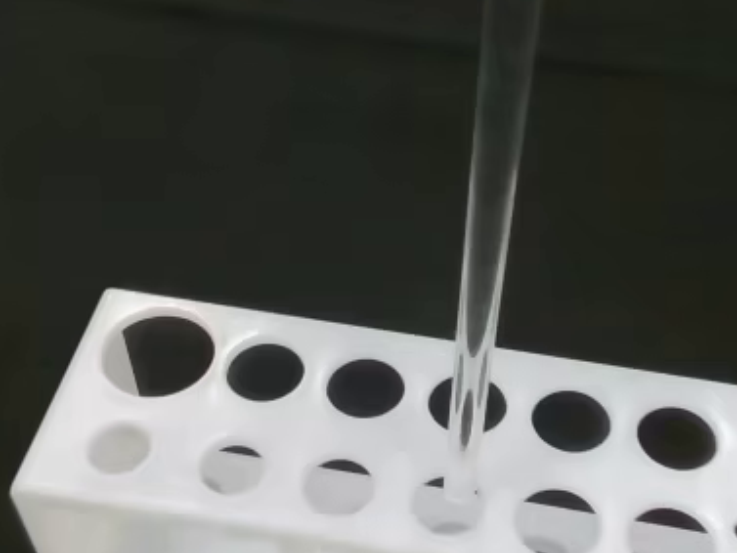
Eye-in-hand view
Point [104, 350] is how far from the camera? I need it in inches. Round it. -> It's about 13 in away.
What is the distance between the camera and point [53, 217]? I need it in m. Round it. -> Maybe 0.50 m.
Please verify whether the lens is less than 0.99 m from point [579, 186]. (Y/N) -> Y
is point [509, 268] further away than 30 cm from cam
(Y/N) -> Y
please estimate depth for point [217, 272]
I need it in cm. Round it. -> Its depth is about 48 cm.
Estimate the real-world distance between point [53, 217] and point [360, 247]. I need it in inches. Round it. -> Best guess: 5 in.
